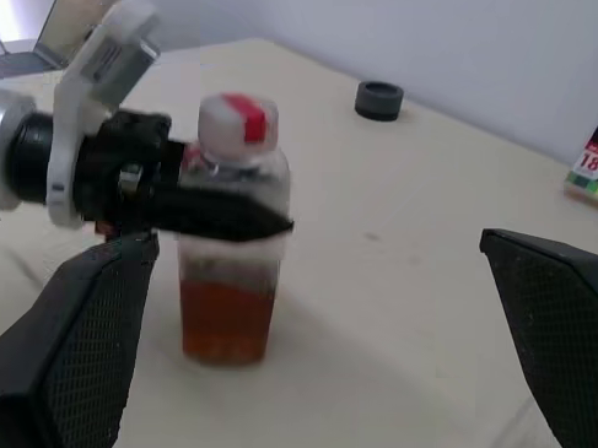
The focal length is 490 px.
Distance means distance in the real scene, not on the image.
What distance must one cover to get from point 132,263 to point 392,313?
302 mm

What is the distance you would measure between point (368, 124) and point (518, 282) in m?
0.57

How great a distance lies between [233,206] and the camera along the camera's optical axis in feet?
0.71

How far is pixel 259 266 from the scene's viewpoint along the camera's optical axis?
0.813 ft

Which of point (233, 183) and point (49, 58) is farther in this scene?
point (49, 58)

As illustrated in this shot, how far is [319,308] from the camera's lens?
14.18 inches

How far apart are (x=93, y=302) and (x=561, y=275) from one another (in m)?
0.07

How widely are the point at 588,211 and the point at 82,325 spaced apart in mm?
575

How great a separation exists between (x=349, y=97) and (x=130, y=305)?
670mm

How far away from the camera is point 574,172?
0.53 meters

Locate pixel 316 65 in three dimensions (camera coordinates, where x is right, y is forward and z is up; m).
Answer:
(0.029, 0.810, 0.270)

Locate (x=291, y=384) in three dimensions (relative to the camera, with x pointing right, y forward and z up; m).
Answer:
(-0.005, 0.306, -0.101)

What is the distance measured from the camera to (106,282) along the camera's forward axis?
0.244ft

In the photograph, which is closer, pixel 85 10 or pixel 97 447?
pixel 97 447

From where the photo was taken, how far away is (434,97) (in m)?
0.71

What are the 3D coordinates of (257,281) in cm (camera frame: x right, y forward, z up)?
(-2.2, 25.5, -3.0)

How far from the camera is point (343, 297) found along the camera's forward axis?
0.37m

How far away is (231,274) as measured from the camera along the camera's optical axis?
9.72 inches

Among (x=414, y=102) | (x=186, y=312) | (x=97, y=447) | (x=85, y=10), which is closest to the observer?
(x=97, y=447)

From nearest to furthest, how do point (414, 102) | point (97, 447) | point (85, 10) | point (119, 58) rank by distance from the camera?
point (97, 447) < point (119, 58) < point (414, 102) < point (85, 10)

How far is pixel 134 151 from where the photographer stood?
0.710 ft

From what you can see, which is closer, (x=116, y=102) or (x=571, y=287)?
(x=571, y=287)

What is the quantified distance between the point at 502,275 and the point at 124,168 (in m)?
0.17
